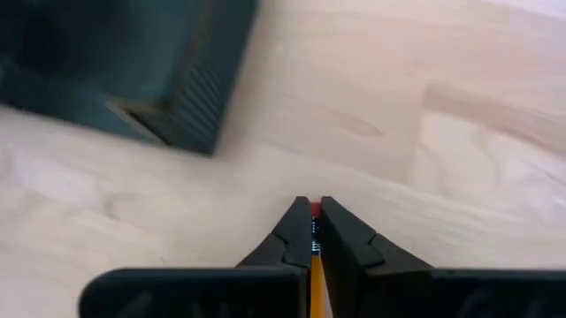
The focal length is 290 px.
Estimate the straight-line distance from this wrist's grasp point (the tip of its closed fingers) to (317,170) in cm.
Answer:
1.5

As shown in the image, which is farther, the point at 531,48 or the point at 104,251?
the point at 531,48

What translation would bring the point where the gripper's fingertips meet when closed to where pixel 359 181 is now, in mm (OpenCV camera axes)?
(18, -11, 1)

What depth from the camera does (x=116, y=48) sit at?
113mm

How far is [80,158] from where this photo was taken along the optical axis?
107mm

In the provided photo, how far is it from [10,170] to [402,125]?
150 millimetres

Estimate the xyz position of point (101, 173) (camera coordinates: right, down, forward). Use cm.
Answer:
(-6.8, 0.5, 10.6)

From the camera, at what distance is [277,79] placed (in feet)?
0.379

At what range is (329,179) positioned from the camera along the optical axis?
4.31 inches

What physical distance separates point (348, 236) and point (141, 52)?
0.340 ft

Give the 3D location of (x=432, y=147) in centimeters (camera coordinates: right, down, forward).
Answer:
(5.9, -0.6, 11.4)

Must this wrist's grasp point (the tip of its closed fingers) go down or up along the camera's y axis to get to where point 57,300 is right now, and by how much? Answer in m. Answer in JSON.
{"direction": "down", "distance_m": 0.030}

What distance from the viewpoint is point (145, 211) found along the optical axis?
0.104 m

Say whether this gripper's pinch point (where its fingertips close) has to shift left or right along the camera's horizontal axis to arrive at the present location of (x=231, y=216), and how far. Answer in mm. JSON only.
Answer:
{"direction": "left", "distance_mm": 30}

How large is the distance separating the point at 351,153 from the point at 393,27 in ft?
0.193

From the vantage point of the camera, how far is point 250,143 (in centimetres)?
11.1

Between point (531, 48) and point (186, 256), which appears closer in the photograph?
point (186, 256)

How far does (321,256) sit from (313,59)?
0.077 meters

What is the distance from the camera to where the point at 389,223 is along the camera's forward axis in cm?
10.8

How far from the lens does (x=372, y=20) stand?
0.401ft

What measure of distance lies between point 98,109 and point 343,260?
0.105m

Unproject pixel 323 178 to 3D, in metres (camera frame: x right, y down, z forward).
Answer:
(0.015, 0.007, 0.110)

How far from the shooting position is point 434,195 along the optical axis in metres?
0.110
